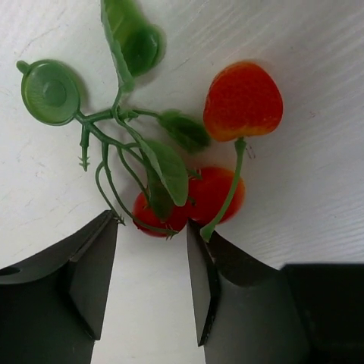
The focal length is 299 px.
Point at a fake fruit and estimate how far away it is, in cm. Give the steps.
Pixel: (241, 102)
Edge pixels: (204, 106), (280, 93)
Apparent size = √((280 − 204)² + (106 − 93)²) = 77 px
Actual size ≈ 2.2 cm
Distance = focal length × actual size / apparent size = 299 × 2.2 / 77 = 8.5 cm
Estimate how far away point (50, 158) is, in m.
0.14
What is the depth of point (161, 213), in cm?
13.1
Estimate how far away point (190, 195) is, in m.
0.12
